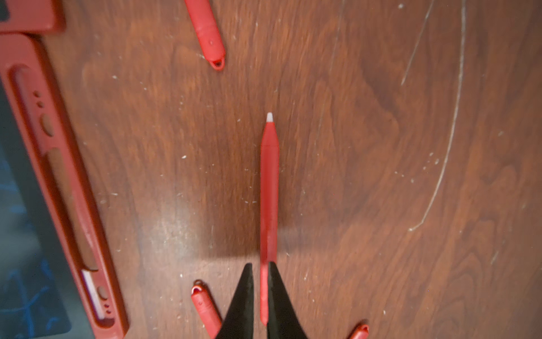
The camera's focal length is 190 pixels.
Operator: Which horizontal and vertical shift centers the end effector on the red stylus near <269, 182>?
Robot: Roughly 0.1 in to the right and 1.6 in up.
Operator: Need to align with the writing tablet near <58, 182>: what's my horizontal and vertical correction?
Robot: Roughly 3.7 in to the left and 1.7 in up.
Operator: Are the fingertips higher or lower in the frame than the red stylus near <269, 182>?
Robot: The fingertips are lower in the frame.
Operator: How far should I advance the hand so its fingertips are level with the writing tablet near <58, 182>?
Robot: 0.4 in forward.
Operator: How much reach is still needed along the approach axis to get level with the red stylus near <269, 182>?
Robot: Close to 0.6 in.
